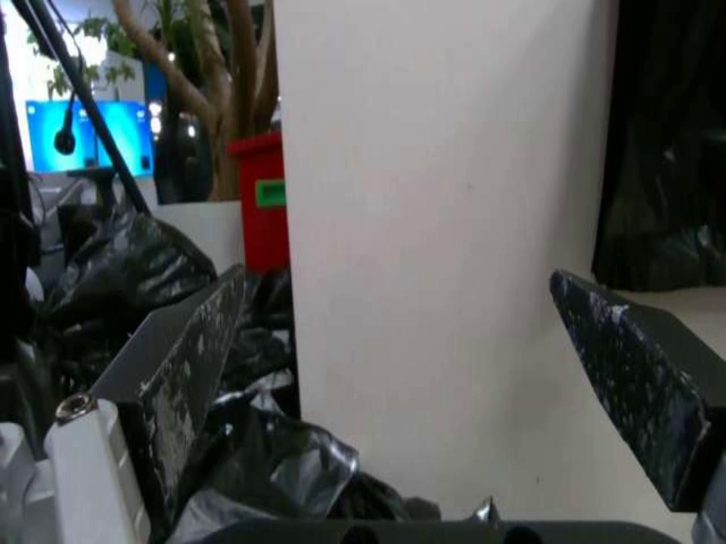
1. What's the distance from my viewpoint to the spot at (372,115)? A rough figure will do. Spell it out.
five hundred twenty-one millimetres
2. checking depth order, the spot at (190,261) or the spot at (684,254) nearer the camera?
the spot at (684,254)
3. Ranking the spot at (119,248) and the spot at (275,238) by distance from the camera, which comes out farther?
the spot at (275,238)
4. Please report the distance between the lens and the spot at (698,137). A rough figure will do. Spell it out.
three hundred ninety-six millimetres
5. distance from the spot at (606,201) to the spot at (190,261)? A rough figure will do. Spell it out.
five hundred ninety-three millimetres
